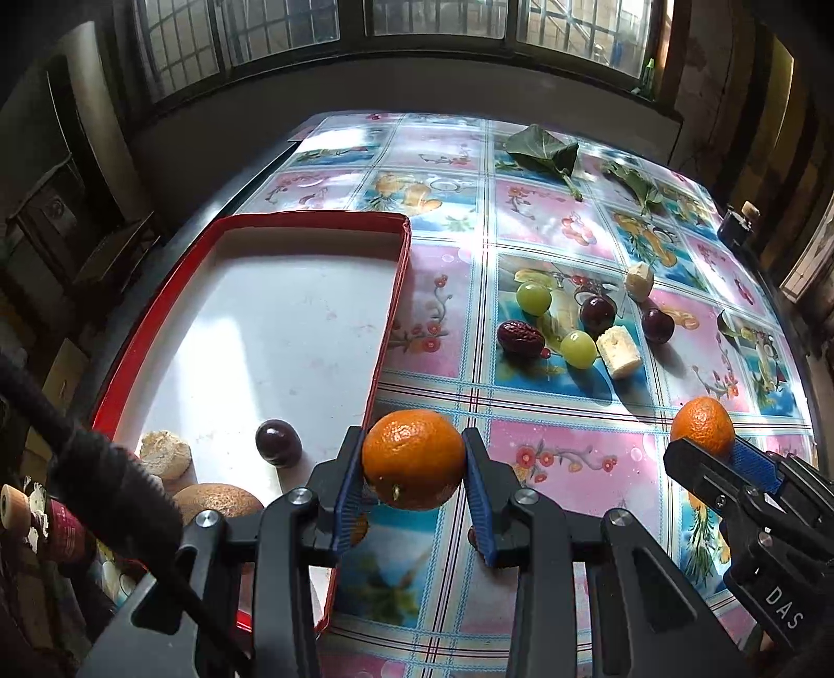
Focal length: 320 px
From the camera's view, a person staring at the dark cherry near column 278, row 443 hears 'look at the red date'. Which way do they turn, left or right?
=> right
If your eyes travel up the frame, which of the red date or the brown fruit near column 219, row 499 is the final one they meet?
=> the red date
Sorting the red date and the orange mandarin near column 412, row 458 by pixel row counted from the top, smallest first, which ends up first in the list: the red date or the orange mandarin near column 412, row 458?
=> the red date
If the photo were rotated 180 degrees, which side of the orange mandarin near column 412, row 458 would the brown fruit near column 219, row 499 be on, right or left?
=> right
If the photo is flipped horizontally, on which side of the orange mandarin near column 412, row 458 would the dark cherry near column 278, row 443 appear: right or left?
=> right
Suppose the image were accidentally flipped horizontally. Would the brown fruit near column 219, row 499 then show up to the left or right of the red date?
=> right
